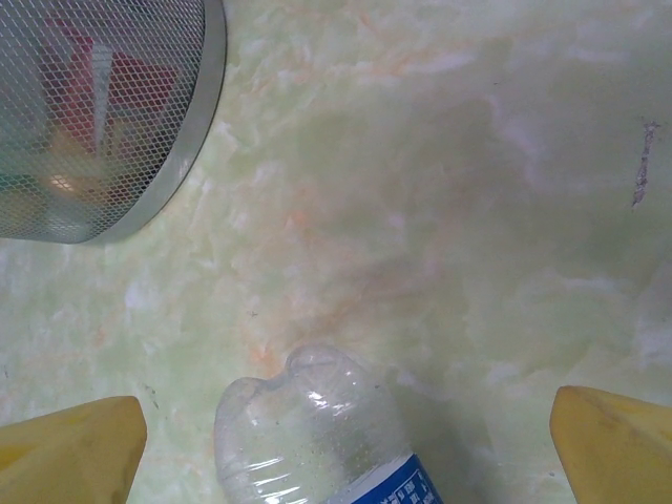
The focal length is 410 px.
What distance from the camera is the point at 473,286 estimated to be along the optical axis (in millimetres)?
149

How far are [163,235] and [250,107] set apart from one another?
3.67 inches

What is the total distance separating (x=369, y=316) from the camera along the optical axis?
0.555 ft

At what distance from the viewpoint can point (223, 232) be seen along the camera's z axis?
0.724 ft

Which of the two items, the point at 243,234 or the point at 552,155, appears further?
the point at 243,234

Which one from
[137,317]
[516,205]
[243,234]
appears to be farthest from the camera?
[137,317]

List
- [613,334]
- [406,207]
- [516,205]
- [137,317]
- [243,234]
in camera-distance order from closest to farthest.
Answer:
1. [613,334]
2. [516,205]
3. [406,207]
4. [243,234]
5. [137,317]

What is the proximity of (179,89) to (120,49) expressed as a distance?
0.033 metres

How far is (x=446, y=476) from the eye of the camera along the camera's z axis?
0.473ft

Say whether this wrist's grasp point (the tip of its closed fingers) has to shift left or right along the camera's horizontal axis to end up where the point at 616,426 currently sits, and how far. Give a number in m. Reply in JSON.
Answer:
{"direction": "right", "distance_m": 0.048}

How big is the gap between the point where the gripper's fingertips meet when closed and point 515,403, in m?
0.074

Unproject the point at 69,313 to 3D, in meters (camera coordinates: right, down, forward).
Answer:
(-0.193, 0.044, 0.290)

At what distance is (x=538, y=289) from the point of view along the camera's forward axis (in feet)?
0.453

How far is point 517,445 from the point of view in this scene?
0.134m

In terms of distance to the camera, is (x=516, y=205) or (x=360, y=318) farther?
(x=360, y=318)

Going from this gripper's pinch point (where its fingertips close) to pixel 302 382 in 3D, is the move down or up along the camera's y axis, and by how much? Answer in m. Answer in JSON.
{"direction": "down", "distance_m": 0.019}

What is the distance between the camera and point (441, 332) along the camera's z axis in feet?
0.502

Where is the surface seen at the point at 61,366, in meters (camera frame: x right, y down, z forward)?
(-0.196, 0.081, 0.285)

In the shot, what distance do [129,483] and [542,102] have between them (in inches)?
6.66

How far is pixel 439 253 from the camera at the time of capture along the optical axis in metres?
0.158

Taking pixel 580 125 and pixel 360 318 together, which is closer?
pixel 580 125

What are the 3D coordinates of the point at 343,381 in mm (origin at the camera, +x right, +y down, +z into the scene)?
(2, 53, 167)

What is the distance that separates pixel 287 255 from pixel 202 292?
0.197ft

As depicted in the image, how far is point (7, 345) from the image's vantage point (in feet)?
1.085

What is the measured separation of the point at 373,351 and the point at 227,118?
0.509ft

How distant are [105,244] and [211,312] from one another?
117 millimetres

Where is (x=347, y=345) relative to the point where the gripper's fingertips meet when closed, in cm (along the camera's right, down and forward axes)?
(0.2, 0.3, 7.9)
